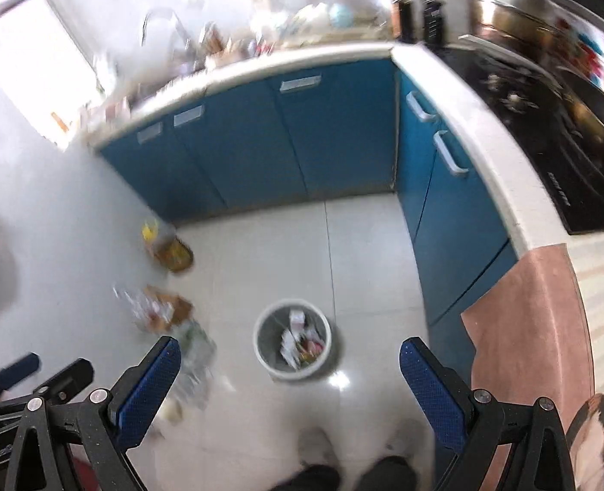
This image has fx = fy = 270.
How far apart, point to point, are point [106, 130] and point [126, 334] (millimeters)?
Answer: 918
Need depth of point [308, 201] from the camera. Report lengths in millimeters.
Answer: 1394
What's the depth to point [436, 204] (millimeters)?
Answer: 676
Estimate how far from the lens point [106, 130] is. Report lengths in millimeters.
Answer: 835
